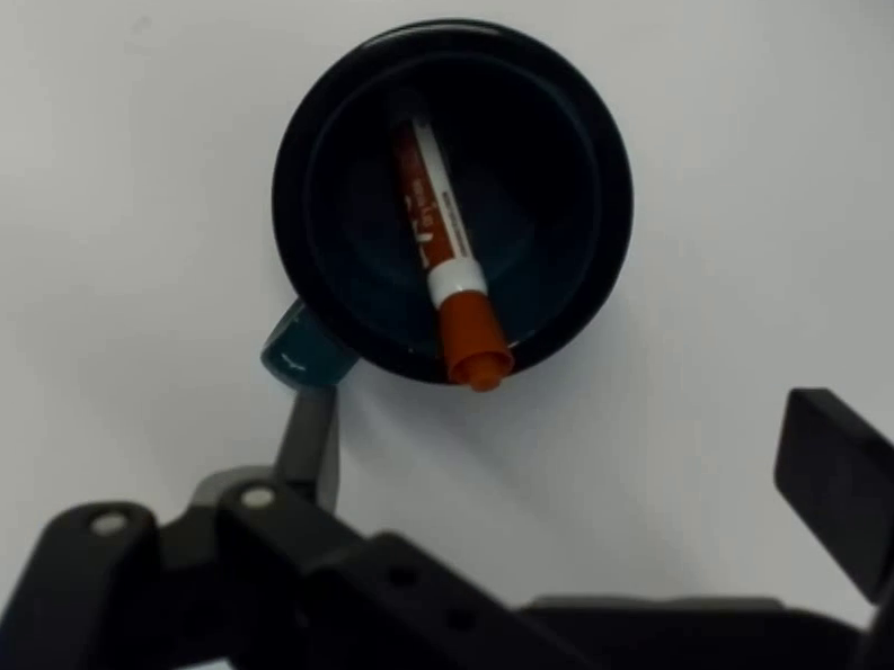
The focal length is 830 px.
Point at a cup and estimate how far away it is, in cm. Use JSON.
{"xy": [527, 133], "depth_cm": 26.4}
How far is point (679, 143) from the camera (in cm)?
31.9
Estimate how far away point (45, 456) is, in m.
0.349
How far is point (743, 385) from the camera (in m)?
0.343
